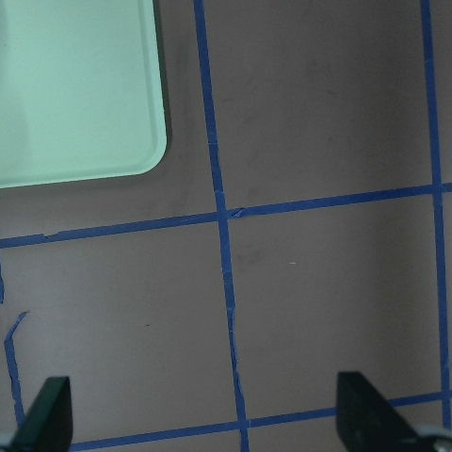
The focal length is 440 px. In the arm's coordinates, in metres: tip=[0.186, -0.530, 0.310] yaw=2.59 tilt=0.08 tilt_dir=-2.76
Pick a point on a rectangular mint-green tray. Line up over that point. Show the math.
Rectangular mint-green tray: at (46, 94)
Going straight down, the gripper lands at: (169, 268)
Offset right in the picture ≈ -0.122 m
Offset up in the picture ≈ 0.182 m
Picture right, in the arm's axes = (cos(yaw), sin(yaw)) = (cos(2.59), sin(2.59)) = (-0.852, 0.524)
Picture up, in the arm's axes = (-sin(yaw), cos(yaw)) = (-0.524, -0.852)
Move = offset right * picture right + offset up * picture up = -0.122 * (-0.852, 0.524) + 0.182 * (-0.524, -0.852) = (0.009, -0.219) m
New position = tip + move = (0.186, -0.530) + (0.009, -0.219) = (0.195, -0.749) m
Length of the move = sqrt(0.009^2 + (-0.219)^2) = 0.219 m
Already lined up (within 0.02 m)? 0.219 >= 0.02, so no
